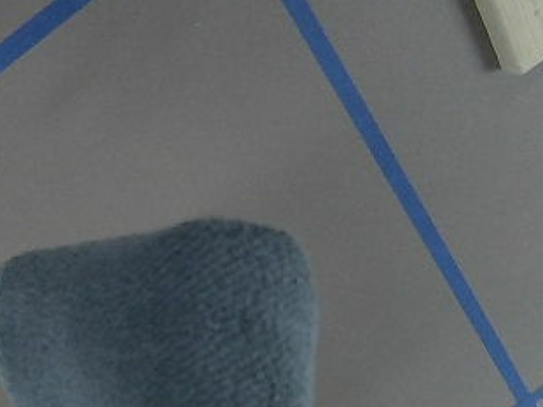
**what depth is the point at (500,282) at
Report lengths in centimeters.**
Along the camera's viewing axis, the point at (500,282) is 51.5 centimeters out.

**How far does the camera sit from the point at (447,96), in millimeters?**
The z-distance from the camera to the point at (447,96) is 453 millimeters.

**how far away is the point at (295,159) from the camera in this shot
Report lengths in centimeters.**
From where the picture was taken, the point at (295,159) is about 43.4 centimeters away.

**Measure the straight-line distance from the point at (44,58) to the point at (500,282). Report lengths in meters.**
In the real scene, the point at (44,58) and the point at (500,282) are separated by 0.306 meters, point to point.

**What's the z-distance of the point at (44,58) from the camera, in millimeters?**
The range from the camera to the point at (44,58) is 368 millimeters.

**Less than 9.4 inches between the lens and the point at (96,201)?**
No.

